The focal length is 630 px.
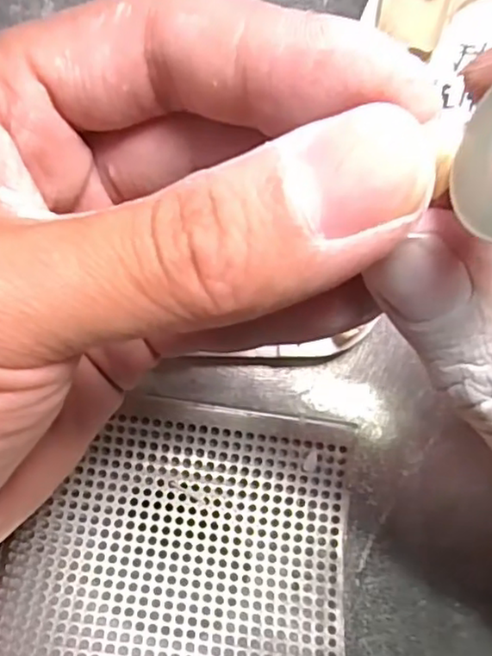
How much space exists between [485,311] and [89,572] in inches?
4.92

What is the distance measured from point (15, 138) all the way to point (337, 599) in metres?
0.143

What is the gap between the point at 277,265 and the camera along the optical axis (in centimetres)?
8.8

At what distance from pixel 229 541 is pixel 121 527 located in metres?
0.032

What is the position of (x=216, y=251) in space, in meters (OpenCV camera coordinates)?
(-0.004, -0.010, 0.086)

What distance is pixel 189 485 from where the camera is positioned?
183 millimetres

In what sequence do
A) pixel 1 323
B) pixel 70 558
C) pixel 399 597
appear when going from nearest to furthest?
pixel 1 323 < pixel 70 558 < pixel 399 597

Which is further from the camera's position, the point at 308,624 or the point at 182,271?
the point at 308,624

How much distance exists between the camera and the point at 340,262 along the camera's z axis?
0.088 metres

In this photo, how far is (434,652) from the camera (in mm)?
193

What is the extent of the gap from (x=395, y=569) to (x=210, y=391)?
3.14 inches

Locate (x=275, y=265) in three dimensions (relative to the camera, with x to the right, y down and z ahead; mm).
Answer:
(3, -8, 87)

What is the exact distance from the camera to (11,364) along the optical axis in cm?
8.5

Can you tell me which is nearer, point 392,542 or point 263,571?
point 263,571

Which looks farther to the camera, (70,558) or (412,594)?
(412,594)

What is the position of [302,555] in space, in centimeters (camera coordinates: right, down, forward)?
(1.6, 6.6, 17.9)

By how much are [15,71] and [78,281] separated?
0.044m

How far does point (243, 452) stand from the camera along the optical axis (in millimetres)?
188

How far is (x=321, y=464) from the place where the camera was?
0.189 meters

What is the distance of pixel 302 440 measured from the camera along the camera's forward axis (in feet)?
0.625

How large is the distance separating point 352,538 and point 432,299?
0.389ft

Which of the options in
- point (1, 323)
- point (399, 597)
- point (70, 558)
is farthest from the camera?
point (399, 597)

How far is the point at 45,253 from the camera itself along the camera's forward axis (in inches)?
3.28
